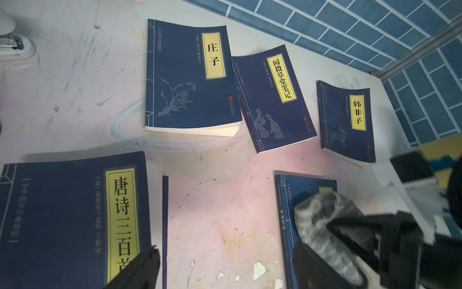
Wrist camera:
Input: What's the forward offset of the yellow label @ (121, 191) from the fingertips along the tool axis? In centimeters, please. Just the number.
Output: 5.3
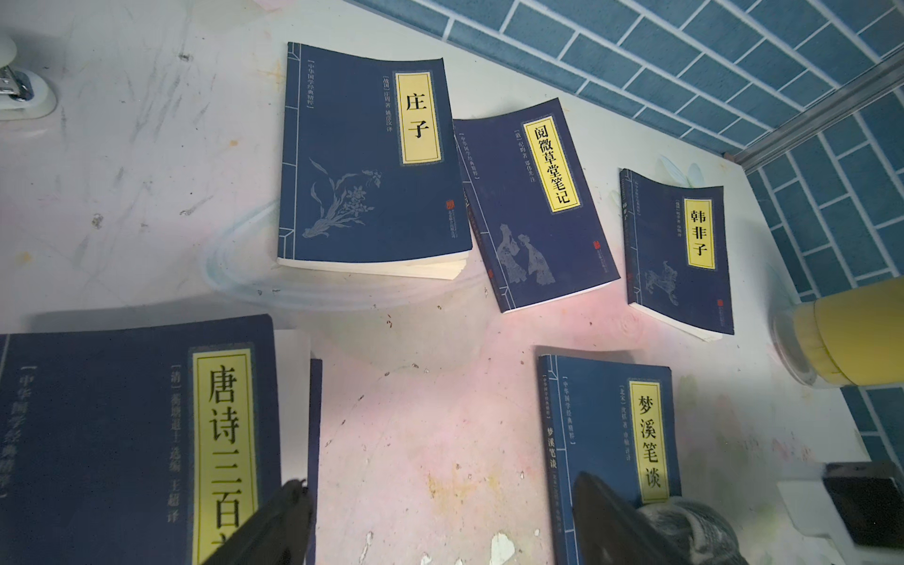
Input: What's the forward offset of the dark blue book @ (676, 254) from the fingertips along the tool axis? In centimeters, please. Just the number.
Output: 29.7
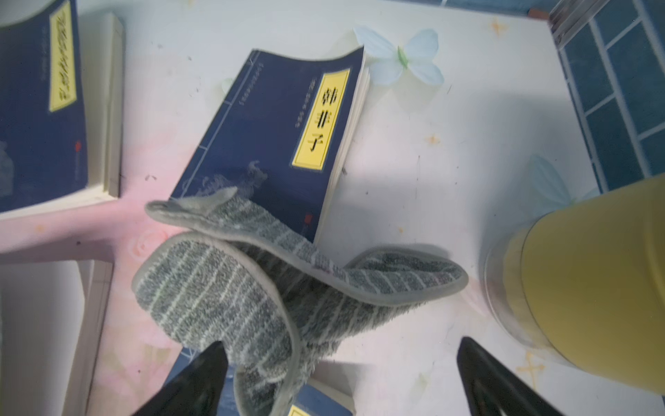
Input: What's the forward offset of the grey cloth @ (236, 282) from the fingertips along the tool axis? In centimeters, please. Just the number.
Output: 3.3
